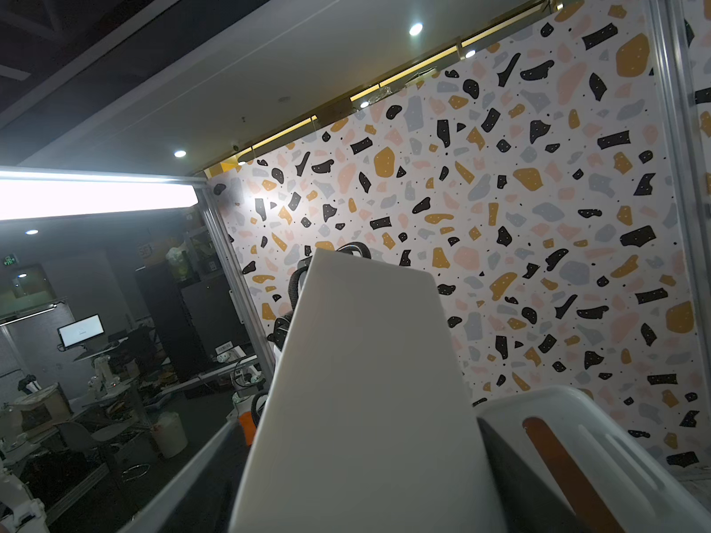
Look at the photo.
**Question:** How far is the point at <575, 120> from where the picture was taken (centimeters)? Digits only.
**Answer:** 60.5

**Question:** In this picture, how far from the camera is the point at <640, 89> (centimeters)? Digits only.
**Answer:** 56.3

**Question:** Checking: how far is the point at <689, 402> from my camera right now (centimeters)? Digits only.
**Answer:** 65.5

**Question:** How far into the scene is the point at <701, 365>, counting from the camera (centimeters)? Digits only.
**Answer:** 63.4

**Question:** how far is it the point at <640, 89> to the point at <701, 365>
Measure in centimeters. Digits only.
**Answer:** 55.2

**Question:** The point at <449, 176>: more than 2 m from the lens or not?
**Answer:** Nope.

